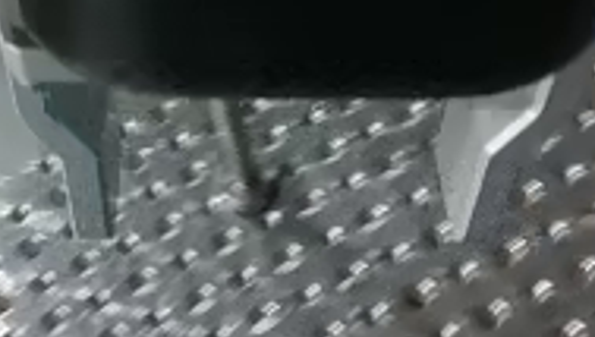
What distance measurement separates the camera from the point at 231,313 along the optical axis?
27.9cm

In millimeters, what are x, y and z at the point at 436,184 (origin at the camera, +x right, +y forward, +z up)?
(42, 295, -5)

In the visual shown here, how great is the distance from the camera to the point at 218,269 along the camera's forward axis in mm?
288

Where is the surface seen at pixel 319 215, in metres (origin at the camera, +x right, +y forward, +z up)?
(0.007, 0.294, -0.014)

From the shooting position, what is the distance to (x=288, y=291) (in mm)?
281

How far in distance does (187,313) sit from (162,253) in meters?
0.02

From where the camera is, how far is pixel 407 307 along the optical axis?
27.5cm

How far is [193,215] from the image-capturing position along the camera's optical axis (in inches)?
11.80

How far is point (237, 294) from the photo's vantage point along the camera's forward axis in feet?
0.93

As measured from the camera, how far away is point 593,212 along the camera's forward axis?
0.933ft

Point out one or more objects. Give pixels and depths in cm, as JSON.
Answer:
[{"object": "post", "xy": [247, 168], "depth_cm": 28.9}]

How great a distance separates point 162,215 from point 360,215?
63 mm

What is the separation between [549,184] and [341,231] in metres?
0.06

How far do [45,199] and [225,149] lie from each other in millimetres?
61

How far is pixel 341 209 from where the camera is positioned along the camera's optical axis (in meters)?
0.29
